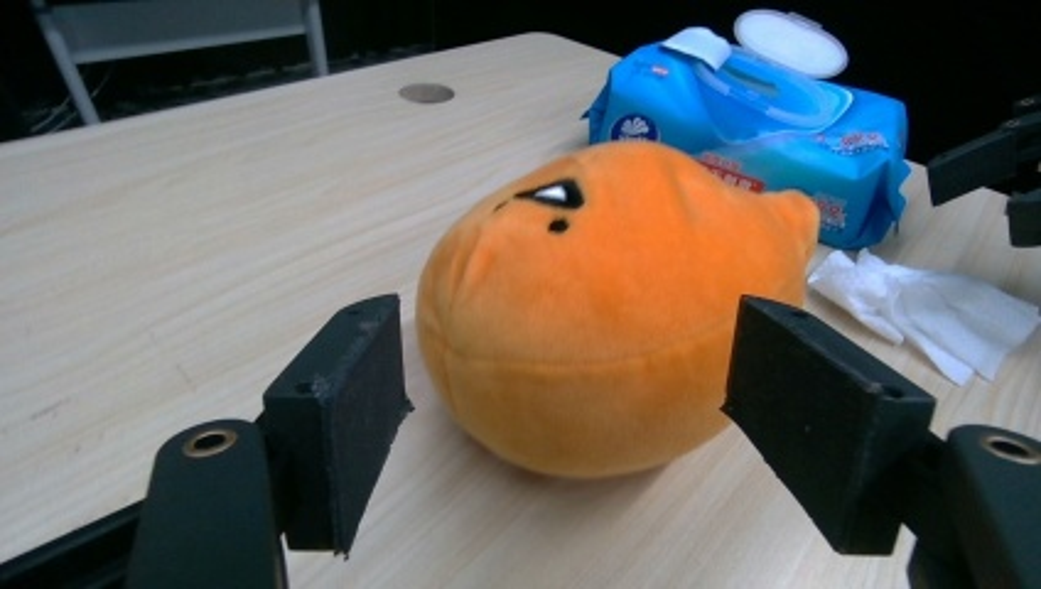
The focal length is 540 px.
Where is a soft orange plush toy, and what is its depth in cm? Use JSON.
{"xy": [590, 273], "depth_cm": 14.1}
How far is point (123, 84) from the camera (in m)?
1.786
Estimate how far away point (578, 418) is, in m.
0.145
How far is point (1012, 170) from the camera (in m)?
0.256
